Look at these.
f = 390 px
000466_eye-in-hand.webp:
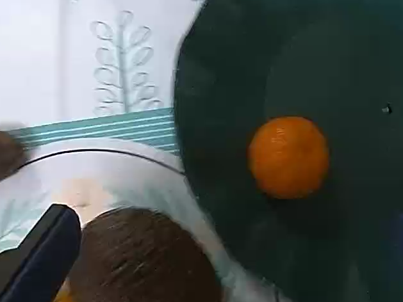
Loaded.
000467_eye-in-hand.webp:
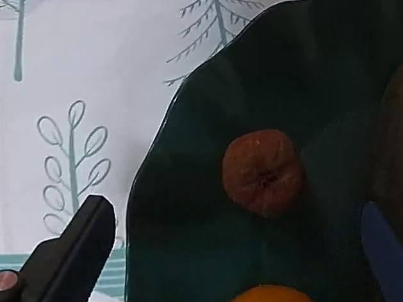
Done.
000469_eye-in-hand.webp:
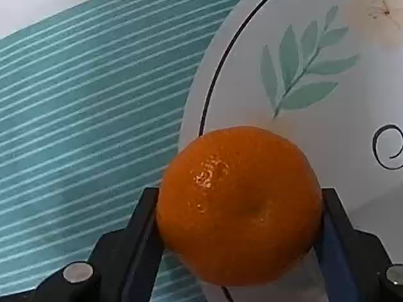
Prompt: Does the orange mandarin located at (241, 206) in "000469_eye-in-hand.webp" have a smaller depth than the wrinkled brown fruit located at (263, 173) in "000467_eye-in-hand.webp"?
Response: yes

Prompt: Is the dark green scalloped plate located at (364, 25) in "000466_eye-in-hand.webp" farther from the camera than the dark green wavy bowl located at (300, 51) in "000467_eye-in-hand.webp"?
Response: yes

